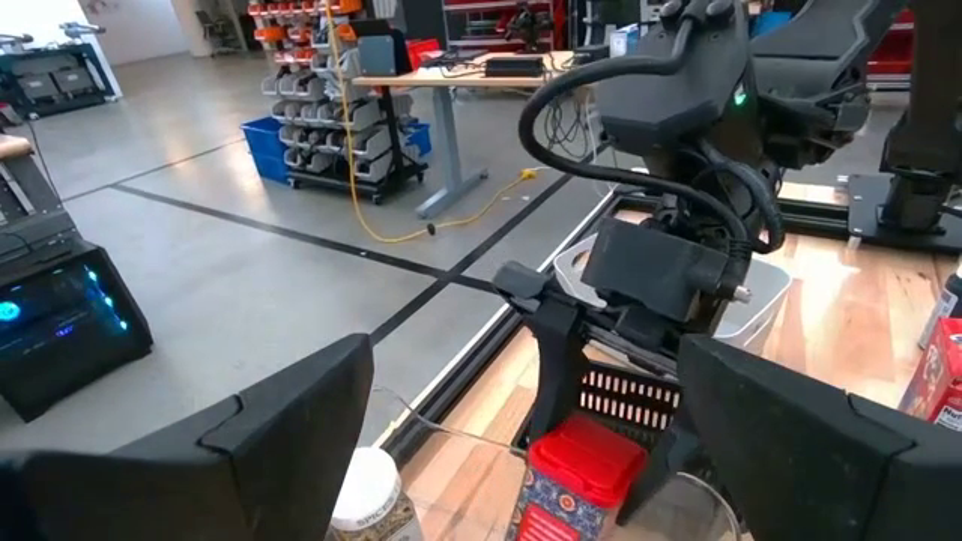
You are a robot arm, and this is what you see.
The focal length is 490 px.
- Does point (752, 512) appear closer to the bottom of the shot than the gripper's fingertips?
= yes
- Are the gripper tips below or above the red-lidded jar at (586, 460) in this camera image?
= above
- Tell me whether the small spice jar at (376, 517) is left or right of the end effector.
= left
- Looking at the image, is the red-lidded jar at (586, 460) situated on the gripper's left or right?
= right
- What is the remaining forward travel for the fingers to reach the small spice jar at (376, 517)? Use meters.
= 0.104
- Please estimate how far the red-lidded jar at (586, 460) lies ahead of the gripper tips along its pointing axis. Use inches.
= 3.8
